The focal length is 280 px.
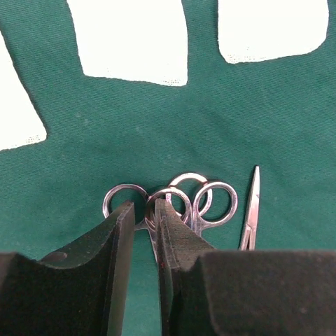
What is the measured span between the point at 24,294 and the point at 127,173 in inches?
4.45

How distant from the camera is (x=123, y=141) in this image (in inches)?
5.47

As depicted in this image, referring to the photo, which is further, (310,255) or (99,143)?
(99,143)

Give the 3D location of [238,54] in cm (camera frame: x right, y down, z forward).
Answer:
(3.3, -5.4, 13.2)

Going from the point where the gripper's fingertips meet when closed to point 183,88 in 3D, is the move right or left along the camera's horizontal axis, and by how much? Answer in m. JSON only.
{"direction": "right", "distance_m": 0.020}

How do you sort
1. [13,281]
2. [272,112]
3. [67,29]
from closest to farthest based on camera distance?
1. [13,281]
2. [67,29]
3. [272,112]

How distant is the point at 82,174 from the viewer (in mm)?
142

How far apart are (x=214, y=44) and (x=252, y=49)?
0.061 ft

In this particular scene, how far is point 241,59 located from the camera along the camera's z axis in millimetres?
133

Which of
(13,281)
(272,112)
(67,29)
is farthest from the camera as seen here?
(272,112)

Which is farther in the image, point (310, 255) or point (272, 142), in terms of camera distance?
point (272, 142)

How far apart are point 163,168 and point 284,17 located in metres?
0.09

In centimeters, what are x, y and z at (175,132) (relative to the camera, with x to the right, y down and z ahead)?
(0.4, -1.8, 14.1)

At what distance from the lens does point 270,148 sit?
0.494ft

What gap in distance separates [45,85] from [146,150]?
5.7cm

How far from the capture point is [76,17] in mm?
118

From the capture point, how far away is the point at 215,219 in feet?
0.53

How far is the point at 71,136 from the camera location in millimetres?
135

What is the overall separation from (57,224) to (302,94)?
14.7 centimetres

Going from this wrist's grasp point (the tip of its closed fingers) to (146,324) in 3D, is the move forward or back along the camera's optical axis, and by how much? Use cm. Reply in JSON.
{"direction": "forward", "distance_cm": 3.2}

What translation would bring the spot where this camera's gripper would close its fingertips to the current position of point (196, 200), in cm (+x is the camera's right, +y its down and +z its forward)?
(2.8, -0.3, 0.2)

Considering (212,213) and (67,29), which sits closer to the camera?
(67,29)

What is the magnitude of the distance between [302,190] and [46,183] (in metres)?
0.14

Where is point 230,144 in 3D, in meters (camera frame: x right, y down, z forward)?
(0.033, -0.012, 0.147)

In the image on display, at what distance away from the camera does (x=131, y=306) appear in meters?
0.17

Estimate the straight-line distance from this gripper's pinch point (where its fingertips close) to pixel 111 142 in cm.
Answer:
3.8

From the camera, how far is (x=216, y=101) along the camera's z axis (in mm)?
138
